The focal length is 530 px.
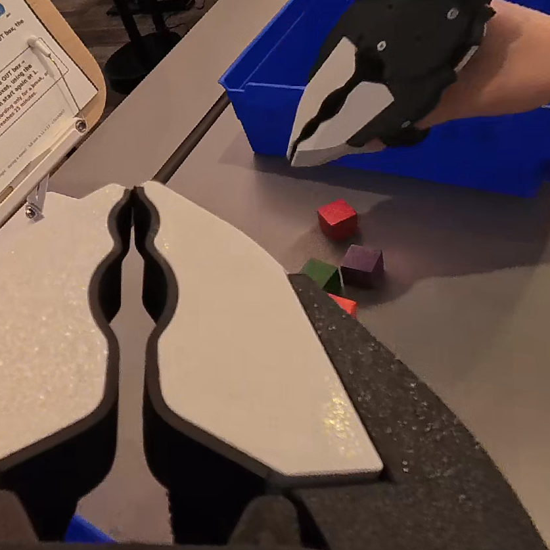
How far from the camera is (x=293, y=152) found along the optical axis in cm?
40.0

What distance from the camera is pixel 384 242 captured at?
0.496 m

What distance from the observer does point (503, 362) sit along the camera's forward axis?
416 mm

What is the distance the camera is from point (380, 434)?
3.03 inches

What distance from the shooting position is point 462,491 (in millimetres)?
73

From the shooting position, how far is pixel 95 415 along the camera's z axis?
6.9 cm

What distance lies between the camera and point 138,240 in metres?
0.113

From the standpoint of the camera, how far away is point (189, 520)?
14.58 inches

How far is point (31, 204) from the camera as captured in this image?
56.6cm
